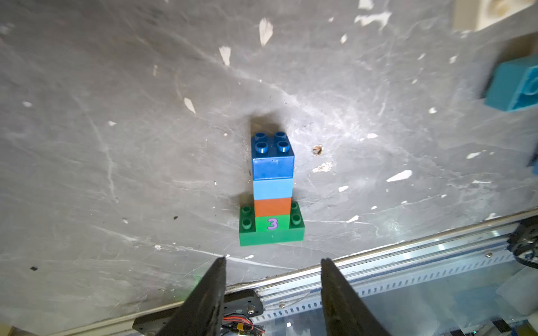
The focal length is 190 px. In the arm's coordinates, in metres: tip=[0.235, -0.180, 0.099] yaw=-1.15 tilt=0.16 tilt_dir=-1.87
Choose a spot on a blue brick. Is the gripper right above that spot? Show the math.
Blue brick: pixel (273, 162)
Where the gripper would land: (260, 185)
Offset right in the picture ≈ 0.011 m
Offset up in the picture ≈ 0.019 m
Picture right, in the arm's axes = (cos(yaw), sin(yaw)) = (cos(-1.15), sin(-1.15)) = (0.408, -0.913)
Picture up, in the arm's axes = (-sin(yaw), cos(yaw)) = (0.913, 0.408)
Move = offset right · picture right + offset up · picture up = 0.011 · (0.408, -0.913) + 0.019 · (0.913, 0.408) = (0.022, -0.002) m
Goal = tip + move = (0.235, -0.180) + (0.022, -0.002) = (0.257, -0.182) m
Length of the move = √(0.022² + (-0.002)²) = 0.022 m
Lined up (within 0.02 m)? 0.022 ≥ 0.02, so no
